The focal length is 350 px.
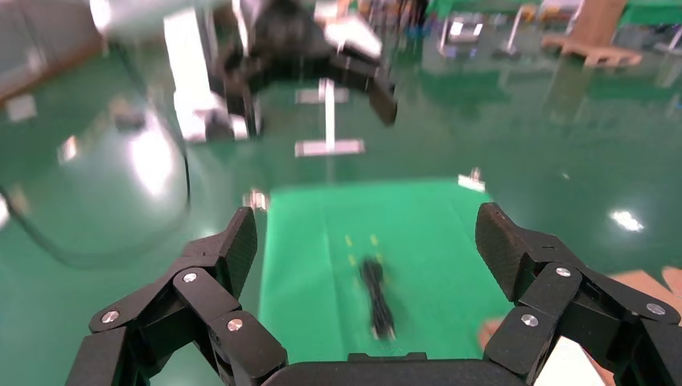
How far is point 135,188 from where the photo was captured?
0.88 meters

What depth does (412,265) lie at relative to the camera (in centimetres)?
72.1

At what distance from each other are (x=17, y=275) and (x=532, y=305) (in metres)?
0.89

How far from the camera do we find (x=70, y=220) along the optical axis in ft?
2.57

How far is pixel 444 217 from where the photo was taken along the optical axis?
2.749 feet

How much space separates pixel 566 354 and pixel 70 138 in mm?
1408

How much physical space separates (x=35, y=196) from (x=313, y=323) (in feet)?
2.54

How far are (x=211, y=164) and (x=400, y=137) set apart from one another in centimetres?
58.9

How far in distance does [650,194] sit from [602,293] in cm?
117.9

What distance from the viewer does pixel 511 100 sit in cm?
144.0

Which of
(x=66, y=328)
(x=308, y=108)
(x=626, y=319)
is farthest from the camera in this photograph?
(x=308, y=108)

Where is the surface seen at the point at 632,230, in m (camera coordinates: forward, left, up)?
(0.846, -0.704, -0.082)

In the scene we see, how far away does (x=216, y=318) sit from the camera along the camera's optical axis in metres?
0.09

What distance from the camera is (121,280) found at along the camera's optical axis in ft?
2.16

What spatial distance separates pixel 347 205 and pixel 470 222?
296mm

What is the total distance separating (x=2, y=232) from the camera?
0.75 m

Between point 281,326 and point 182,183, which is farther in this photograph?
point 182,183

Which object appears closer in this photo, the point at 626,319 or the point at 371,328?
the point at 626,319

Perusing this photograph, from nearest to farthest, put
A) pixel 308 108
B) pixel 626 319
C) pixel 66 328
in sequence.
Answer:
pixel 626 319 → pixel 66 328 → pixel 308 108

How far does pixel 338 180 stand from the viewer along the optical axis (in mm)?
944

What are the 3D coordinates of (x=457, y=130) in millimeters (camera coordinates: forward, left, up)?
(1208, -392, 229)

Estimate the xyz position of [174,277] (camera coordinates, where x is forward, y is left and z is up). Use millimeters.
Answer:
(103, 50, -24)

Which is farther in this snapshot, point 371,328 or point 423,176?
point 423,176
